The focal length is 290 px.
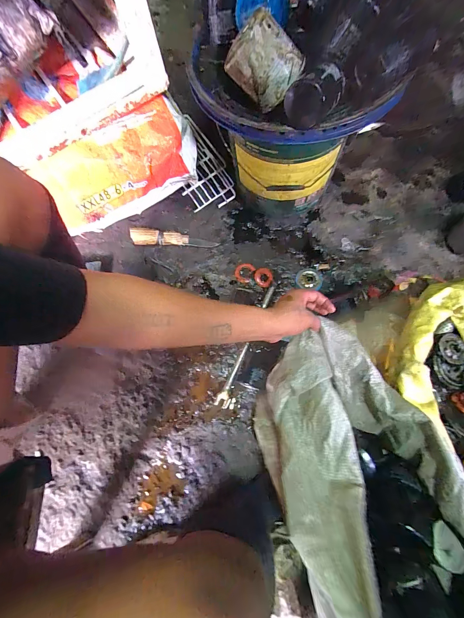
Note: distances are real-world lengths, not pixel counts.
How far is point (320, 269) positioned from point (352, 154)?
433 millimetres

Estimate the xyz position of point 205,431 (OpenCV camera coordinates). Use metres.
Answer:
(-0.060, 0.280, 0.662)

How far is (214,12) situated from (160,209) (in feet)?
1.48

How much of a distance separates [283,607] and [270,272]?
0.63 metres

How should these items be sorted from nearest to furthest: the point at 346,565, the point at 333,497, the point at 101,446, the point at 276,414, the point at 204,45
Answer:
the point at 346,565 < the point at 333,497 < the point at 276,414 < the point at 204,45 < the point at 101,446

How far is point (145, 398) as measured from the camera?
2.258 feet

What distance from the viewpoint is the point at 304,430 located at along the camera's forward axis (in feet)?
1.53

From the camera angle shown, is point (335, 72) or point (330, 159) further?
point (330, 159)

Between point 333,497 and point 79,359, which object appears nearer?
point 333,497

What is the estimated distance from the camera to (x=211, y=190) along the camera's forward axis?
0.84 m

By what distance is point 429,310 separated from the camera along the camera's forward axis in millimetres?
501

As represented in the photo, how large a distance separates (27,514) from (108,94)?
705 millimetres

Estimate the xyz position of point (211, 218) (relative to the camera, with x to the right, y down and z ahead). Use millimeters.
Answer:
(-60, -256, 820)

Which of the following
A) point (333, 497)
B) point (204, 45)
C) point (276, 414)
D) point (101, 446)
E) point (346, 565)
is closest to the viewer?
point (346, 565)

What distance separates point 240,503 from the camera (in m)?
0.56

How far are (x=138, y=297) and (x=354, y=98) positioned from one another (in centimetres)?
47.6

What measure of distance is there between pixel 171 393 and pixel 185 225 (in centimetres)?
45.6

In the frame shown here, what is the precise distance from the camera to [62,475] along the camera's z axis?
642 millimetres

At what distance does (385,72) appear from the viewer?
439mm

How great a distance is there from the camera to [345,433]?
44.2cm

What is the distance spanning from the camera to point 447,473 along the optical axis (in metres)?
0.45

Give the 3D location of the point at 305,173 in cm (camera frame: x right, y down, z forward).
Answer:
(16.1, -29.7, 63.3)

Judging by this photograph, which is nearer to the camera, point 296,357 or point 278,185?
point 296,357
